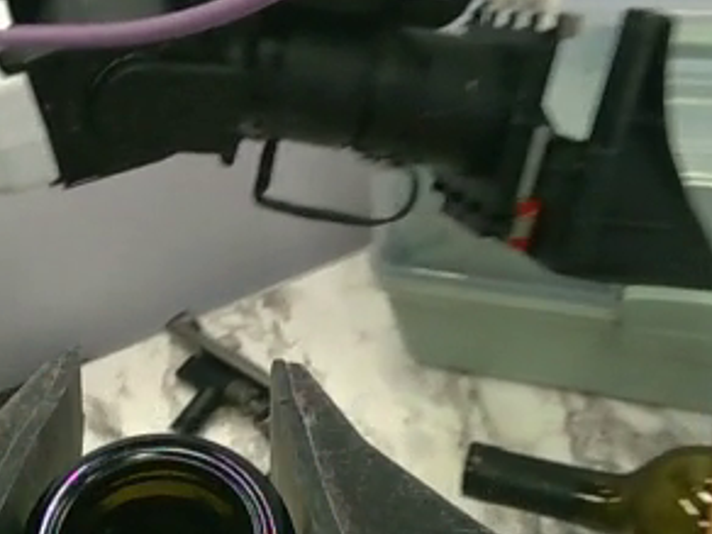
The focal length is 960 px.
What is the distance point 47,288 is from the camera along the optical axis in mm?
782

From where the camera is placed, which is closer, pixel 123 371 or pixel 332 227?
pixel 123 371

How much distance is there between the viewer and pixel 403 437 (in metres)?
0.705

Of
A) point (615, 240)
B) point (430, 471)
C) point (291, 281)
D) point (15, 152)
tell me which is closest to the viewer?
point (15, 152)

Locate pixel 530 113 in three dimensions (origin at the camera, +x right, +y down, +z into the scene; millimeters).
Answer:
(65, -58, 374)

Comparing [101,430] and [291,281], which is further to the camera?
[291,281]

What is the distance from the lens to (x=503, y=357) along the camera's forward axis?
27.52 inches

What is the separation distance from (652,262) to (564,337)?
0.264 meters

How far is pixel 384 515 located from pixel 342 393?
25.83 inches

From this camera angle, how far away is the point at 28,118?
31.5 centimetres

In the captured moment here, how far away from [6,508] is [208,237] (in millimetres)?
739

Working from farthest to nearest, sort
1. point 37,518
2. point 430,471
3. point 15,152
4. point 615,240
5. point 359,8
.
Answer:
point 430,471, point 615,240, point 359,8, point 15,152, point 37,518

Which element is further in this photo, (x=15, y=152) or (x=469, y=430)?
(x=469, y=430)

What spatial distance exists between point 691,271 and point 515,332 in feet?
0.882

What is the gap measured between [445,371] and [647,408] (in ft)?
0.468

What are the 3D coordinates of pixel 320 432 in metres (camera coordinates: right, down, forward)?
(-0.004, 0.019, 0.109)

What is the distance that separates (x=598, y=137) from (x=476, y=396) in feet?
1.262

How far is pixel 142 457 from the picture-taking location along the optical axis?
11.0 cm

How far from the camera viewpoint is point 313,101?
35.4 cm

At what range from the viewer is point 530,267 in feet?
2.052

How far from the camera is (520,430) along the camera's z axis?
0.697 meters

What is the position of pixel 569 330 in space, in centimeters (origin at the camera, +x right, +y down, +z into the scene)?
(13.6, 4.1, 64.1)

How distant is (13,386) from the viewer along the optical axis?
0.832 m
